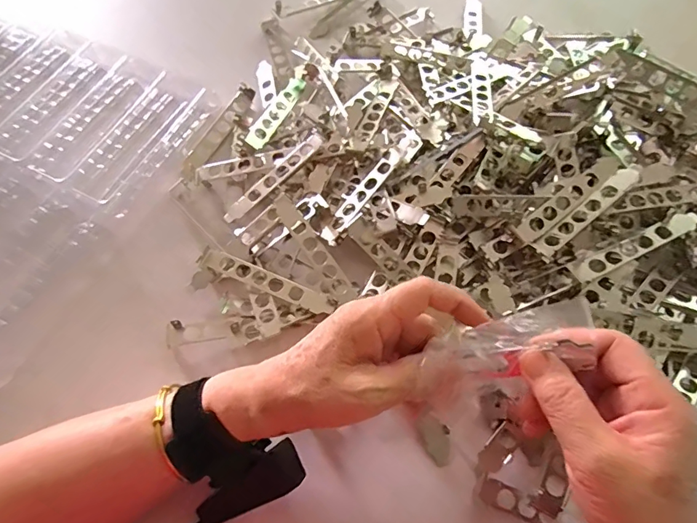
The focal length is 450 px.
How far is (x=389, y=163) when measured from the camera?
0.404m

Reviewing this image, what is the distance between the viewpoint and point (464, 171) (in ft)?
1.367

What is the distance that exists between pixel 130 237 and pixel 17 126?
192 millimetres

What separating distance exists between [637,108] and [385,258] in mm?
286

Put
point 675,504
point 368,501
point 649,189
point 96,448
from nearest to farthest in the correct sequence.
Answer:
point 675,504, point 96,448, point 368,501, point 649,189

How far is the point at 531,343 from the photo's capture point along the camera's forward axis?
27.0 centimetres

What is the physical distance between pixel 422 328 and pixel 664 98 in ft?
1.110

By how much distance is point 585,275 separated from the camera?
14.21 inches

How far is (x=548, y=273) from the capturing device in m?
0.376

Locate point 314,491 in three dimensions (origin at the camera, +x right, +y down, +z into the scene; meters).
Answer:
(-0.025, 0.170, 0.334)

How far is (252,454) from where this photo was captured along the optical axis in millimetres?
295

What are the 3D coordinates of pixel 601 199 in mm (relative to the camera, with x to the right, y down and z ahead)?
(215, -53, 381)

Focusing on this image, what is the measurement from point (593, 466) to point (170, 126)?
1.571 ft

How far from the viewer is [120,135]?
0.469 meters

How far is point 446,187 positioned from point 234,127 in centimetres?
23.1

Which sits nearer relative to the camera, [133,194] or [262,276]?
[262,276]

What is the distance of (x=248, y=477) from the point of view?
298mm

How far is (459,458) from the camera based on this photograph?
0.339 metres

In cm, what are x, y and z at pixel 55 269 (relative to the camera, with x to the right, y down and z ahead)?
(-27.6, 0.7, 42.5)

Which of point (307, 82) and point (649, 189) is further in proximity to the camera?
point (307, 82)

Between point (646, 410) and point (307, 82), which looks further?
point (307, 82)

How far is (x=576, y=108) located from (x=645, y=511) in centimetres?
36.1

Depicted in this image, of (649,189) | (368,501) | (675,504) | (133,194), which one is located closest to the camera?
(675,504)
